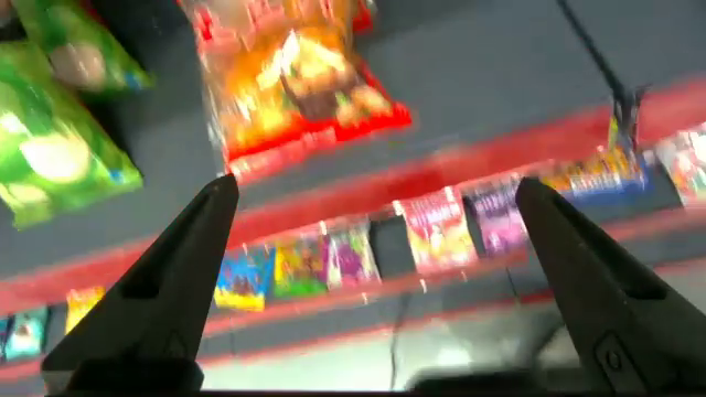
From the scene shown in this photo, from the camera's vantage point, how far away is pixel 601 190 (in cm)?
60.3

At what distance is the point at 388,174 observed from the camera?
0.987 ft

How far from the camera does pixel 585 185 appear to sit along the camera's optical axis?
1.995 ft

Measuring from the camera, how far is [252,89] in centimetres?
29.6

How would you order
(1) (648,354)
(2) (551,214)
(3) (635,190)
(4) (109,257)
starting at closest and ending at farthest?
(1) (648,354) → (2) (551,214) → (4) (109,257) → (3) (635,190)

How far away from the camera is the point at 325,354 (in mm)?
1088

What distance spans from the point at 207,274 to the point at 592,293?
0.098 meters

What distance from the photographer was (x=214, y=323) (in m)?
0.741

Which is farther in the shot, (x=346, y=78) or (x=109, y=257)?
(x=109, y=257)

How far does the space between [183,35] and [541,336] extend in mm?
1056

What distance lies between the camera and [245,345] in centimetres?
110.8

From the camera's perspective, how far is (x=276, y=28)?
10.96 inches

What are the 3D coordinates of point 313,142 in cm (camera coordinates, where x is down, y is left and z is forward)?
(-5.6, 3.3, 31.8)

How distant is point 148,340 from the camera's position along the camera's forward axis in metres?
0.070

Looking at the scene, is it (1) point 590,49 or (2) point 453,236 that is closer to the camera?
(1) point 590,49

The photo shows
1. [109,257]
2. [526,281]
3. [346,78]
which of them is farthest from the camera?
[526,281]

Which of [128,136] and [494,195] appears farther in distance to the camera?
[494,195]

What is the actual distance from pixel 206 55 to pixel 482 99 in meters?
0.233

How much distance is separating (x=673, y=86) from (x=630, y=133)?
0.128 ft

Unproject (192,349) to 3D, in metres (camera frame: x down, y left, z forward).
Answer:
(0.035, 0.039, 0.089)

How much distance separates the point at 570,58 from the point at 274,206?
0.275 metres

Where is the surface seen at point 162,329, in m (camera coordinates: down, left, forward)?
(0.025, 0.039, 0.075)

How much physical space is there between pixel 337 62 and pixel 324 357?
987 millimetres
